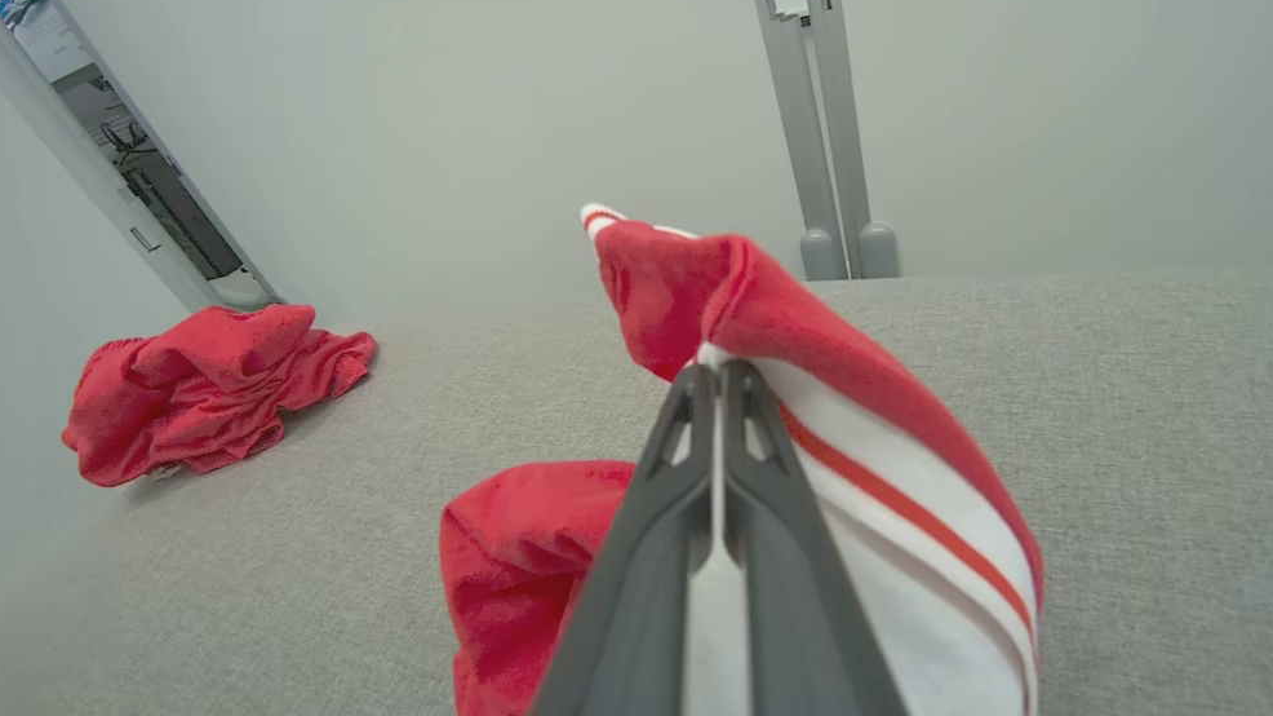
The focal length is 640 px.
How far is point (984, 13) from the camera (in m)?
0.550
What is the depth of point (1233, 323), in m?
0.287
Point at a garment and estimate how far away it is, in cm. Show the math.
Position in the image: (183, 396)
Opposite edges: (191, 316), (242, 458)
Size in pixels = √((242 - 191)² + (458 - 316)²) = 151 px
Actual size ≈ 10.2 cm
Distance = focal length × actual size / size in pixels = 640 × 10.2 / 151 = 43.2 cm
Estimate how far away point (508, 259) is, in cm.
93.0
